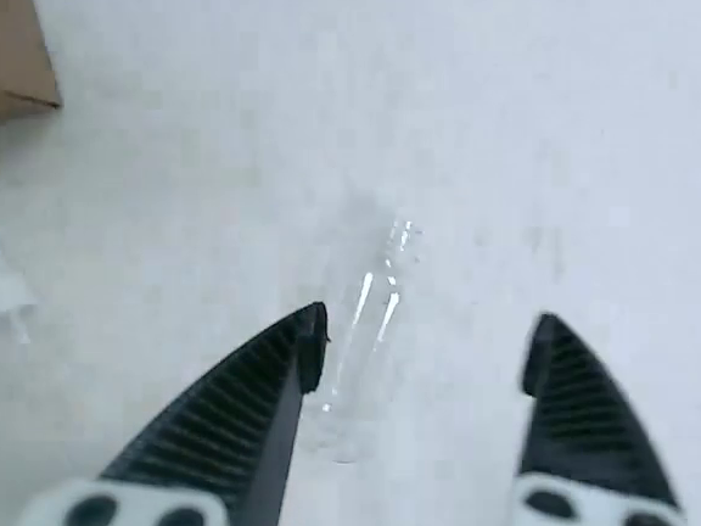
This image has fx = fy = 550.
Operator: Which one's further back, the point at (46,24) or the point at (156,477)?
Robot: point at (46,24)
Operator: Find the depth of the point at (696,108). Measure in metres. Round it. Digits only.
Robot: 0.26
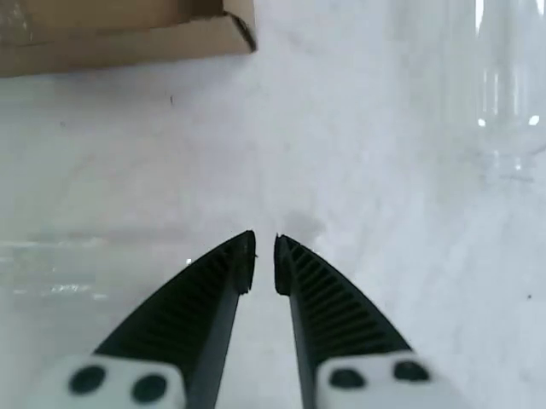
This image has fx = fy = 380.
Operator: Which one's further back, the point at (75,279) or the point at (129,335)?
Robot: point at (75,279)
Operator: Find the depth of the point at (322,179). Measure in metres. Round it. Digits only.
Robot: 0.18
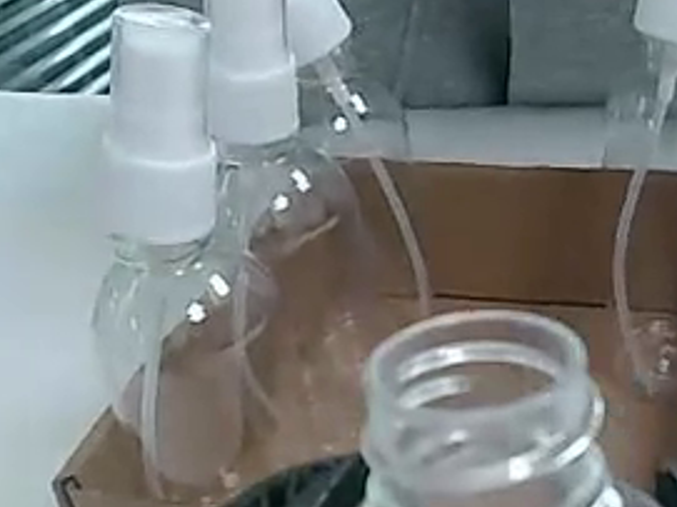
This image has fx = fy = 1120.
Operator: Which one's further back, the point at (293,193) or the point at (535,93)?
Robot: point at (535,93)
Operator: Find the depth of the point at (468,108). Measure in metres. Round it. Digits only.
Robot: 0.52
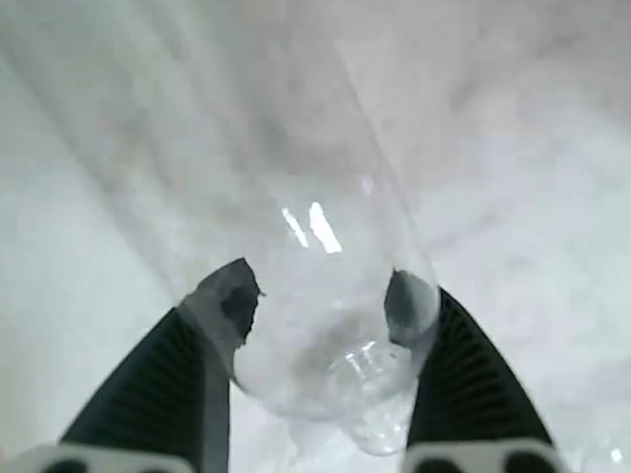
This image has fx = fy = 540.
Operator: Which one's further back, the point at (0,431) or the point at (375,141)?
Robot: point at (0,431)
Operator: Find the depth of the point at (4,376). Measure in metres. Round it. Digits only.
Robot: 0.18
